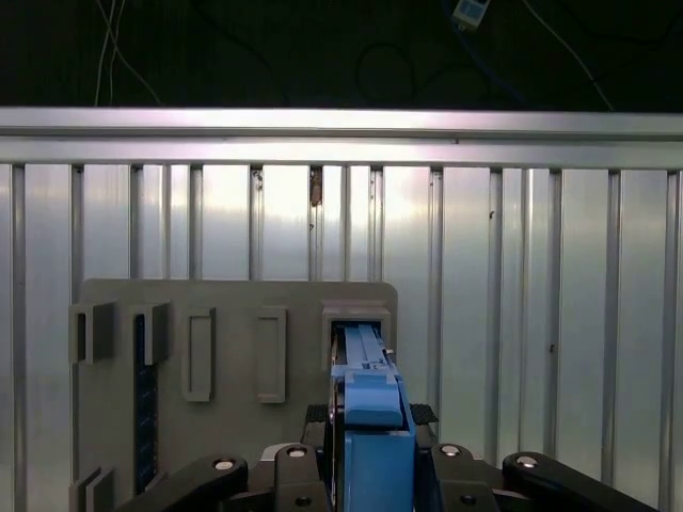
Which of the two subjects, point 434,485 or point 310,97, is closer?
point 434,485

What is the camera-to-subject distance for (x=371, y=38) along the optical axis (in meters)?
1.091

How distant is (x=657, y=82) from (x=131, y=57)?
1.377 metres

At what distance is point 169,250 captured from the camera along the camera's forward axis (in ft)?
0.918

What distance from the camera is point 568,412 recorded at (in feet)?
0.918

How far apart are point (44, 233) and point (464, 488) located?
297 millimetres

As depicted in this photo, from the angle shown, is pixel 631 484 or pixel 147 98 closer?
pixel 631 484

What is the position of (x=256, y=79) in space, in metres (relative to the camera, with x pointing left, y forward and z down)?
(0.214, 1.098, -0.472)

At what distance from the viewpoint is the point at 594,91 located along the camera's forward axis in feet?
3.576

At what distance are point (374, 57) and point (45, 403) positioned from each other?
1063 mm

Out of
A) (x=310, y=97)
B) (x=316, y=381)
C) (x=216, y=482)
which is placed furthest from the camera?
(x=310, y=97)

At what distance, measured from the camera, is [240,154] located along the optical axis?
278 mm

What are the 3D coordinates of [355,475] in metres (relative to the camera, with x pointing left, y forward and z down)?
(-0.005, 0.115, 0.059)

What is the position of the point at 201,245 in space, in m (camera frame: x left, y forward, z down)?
(0.091, 0.281, -0.010)

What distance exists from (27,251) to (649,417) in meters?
0.429

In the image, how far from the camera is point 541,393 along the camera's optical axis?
280 millimetres

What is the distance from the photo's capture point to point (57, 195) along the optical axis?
0.914ft

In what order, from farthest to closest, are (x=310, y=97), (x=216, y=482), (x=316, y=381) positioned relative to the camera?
1. (x=310, y=97)
2. (x=316, y=381)
3. (x=216, y=482)

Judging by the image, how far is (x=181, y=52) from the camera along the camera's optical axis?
110.0cm

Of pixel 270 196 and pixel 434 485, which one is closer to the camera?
pixel 434 485

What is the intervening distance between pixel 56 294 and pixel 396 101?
38.67 inches

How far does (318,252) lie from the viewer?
0.282 metres

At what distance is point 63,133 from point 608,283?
1.235 feet
